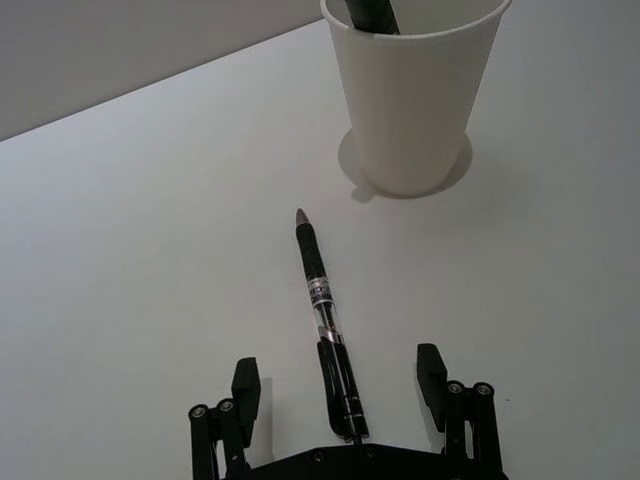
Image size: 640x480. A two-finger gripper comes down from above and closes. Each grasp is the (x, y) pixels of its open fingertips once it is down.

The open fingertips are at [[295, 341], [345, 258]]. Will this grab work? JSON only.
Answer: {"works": false, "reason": "slips"}

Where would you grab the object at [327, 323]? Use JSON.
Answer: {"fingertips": [[292, 314], [355, 298]]}

